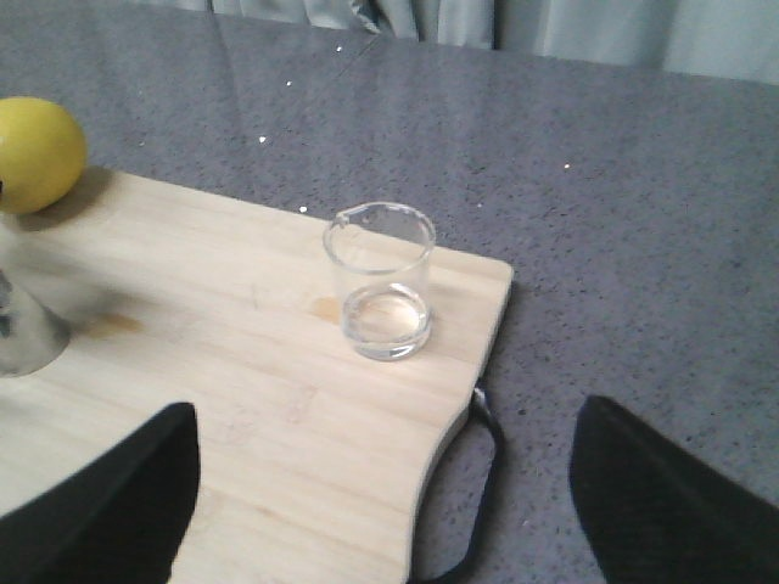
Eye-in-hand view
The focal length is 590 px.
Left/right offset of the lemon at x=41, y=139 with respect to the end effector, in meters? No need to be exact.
For the lemon at x=41, y=139: 0.20 meters to the left.

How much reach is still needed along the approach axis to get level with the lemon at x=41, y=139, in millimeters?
Roughly 250 millimeters.

